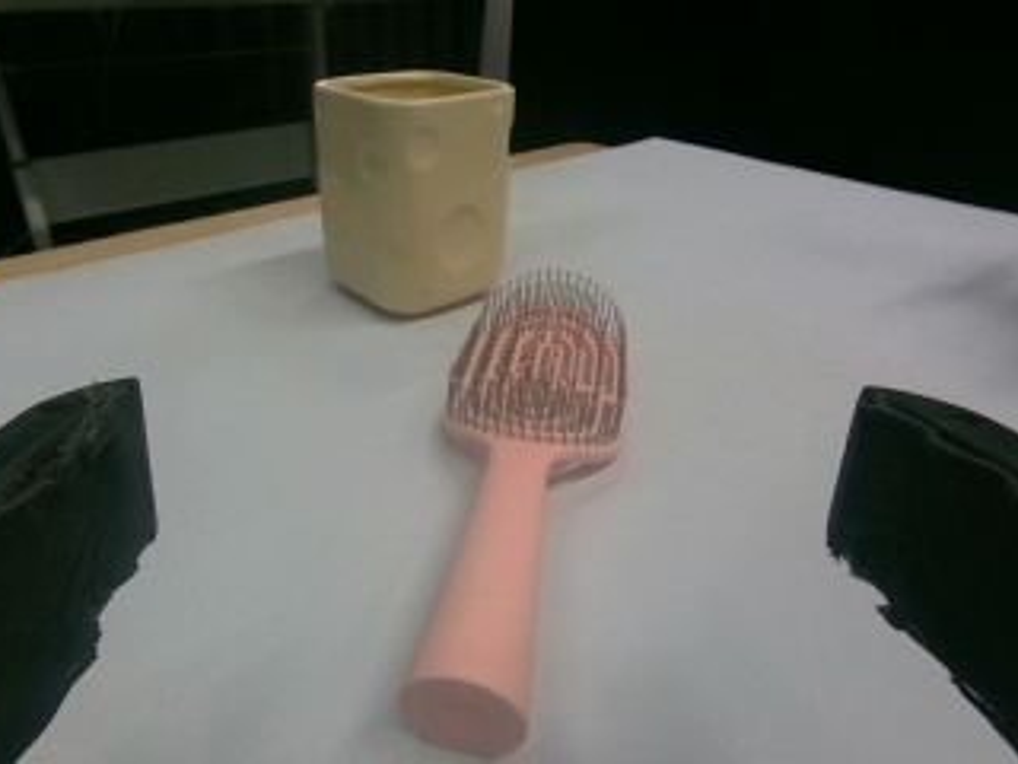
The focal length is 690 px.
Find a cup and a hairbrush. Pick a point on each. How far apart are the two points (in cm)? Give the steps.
Cup: at (408, 125), depth ≈ 31.0 cm
Hairbrush: at (536, 396), depth ≈ 27.6 cm
Offset across the image ≈ 13.2 cm
Depth offset = 31.0 − 27.6 = 3.4 cm
Total distance = √(offset across the image² + depth offset²) = √(13.2² + 3.4²) = 13.6 cm
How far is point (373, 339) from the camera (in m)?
0.350
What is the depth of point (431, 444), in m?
0.275
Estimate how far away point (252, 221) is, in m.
0.563
